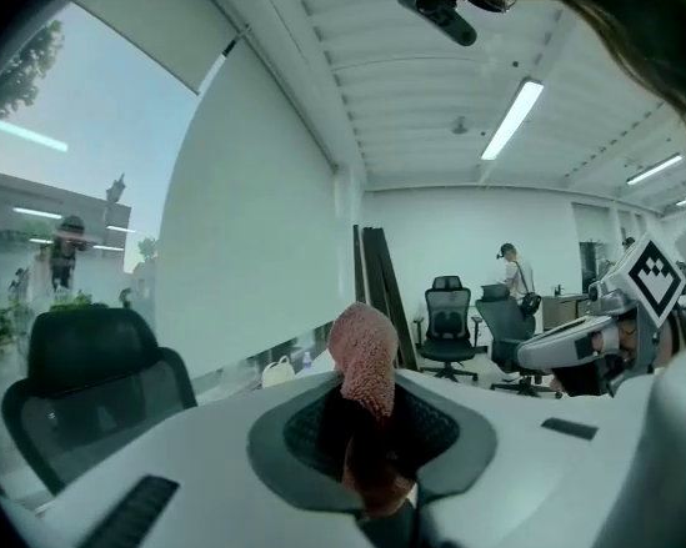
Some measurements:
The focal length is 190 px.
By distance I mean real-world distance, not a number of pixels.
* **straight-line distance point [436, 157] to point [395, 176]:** 0.8 m
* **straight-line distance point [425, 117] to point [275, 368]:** 2.8 m
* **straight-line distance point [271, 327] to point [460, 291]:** 2.0 m
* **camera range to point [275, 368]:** 1.0 m
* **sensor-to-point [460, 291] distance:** 1.9 m
